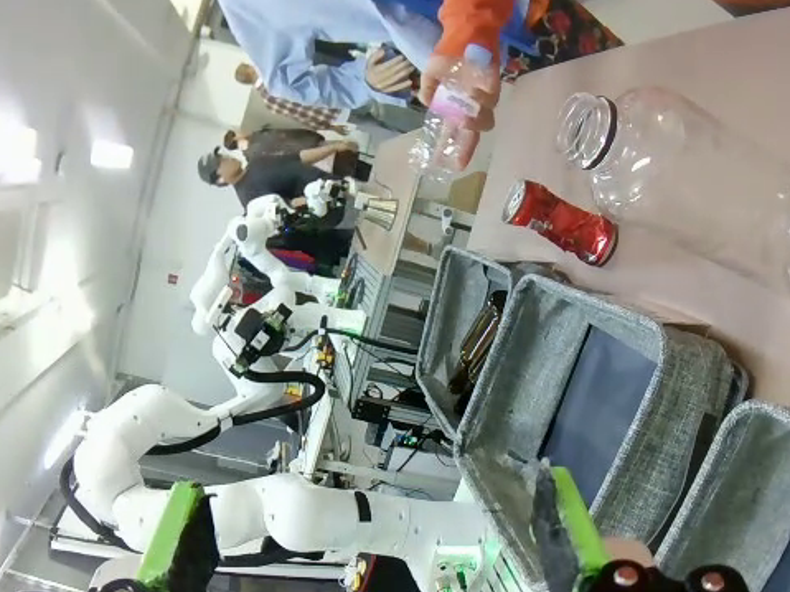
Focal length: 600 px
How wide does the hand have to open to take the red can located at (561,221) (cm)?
Width-wise, the red can located at (561,221) comes in at 5.1 centimetres.
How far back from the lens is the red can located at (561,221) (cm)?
From the lens, the red can located at (561,221) is about 60.6 centimetres away.
